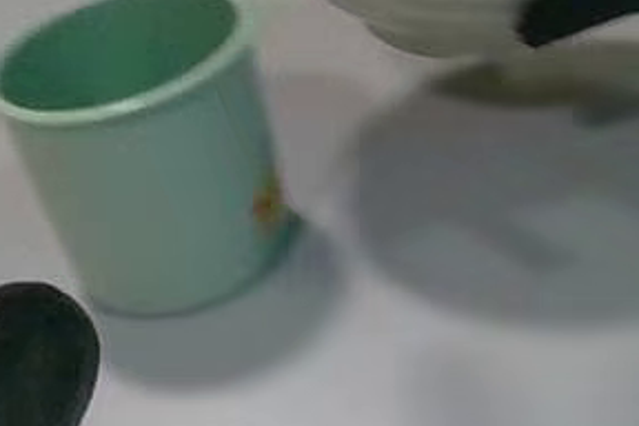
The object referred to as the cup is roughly 10.6 cm long.
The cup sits 25.2 cm from the camera.
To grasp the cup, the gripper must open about 7.1 cm.
